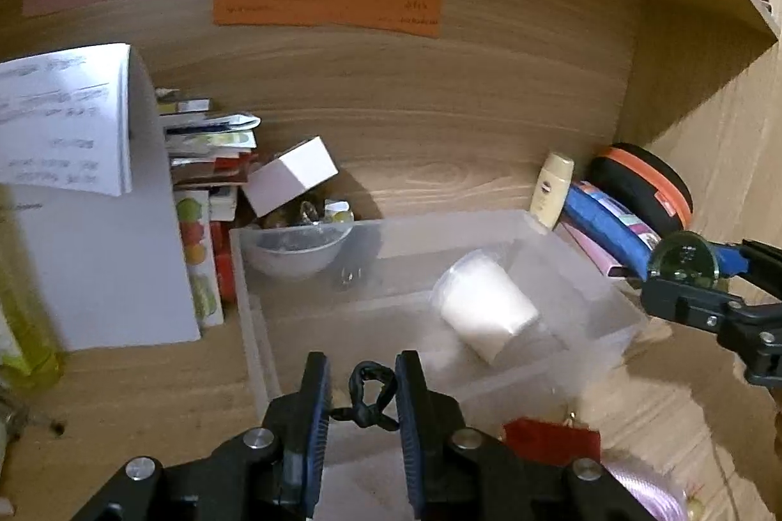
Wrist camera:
For the white cup, the width is 66 millimeters.
